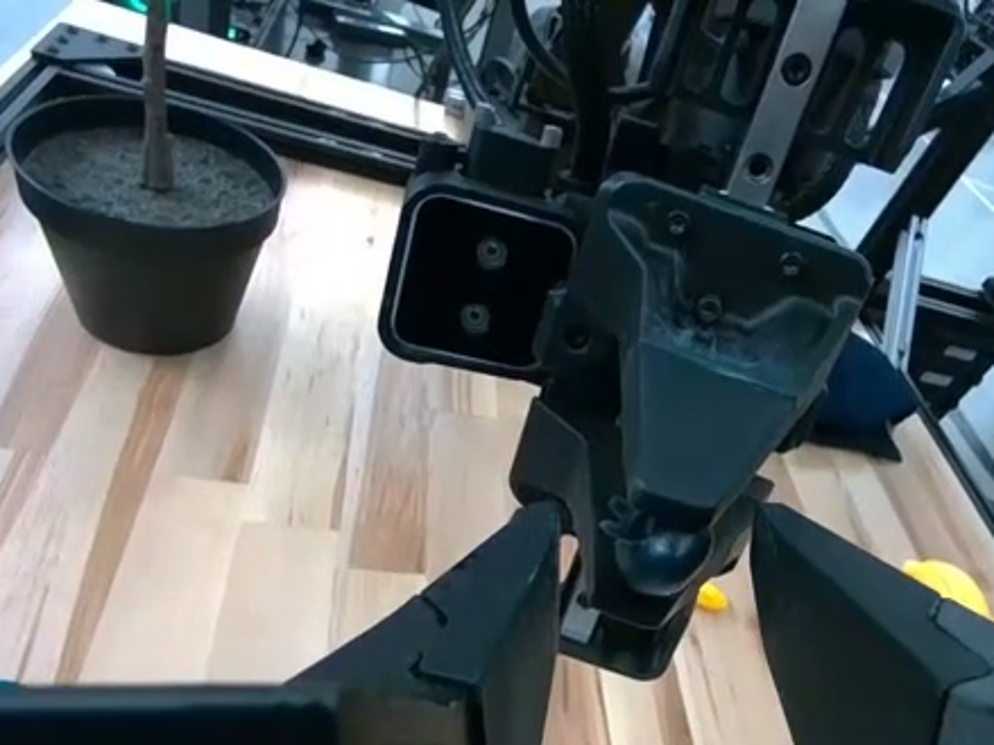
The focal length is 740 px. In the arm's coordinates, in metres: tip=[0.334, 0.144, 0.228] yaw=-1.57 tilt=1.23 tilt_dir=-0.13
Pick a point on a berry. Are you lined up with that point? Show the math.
Berry: pixel (653, 551)
Spot straight below the gripper: (669, 542)
Error right in the picture: about -0.004 m
Error up in the picture: about -0.005 m
Picture right, in the arm's axes = (cos(yaw), sin(yaw)) = (cos(-1.57), sin(-1.57)) = (0.001, -1.000)
Picture up, in the arm's axes = (-sin(yaw), cos(yaw)) = (1.000, 0.001)
Move = error right * picture right + error up * picture up = -0.004 * (0.001, -1.000) + (-0.005) * (1.000, 0.001) = (-0.005, 0.004) m
Target = tip + move = (0.334, 0.144) + (-0.005, 0.004) = (0.329, 0.148) m
Distance to move = sqrt((-0.005)^2 + 0.004^2) = 0.006 m
Lined up (within 0.02 m)? 0.006 < 0.02, so yes
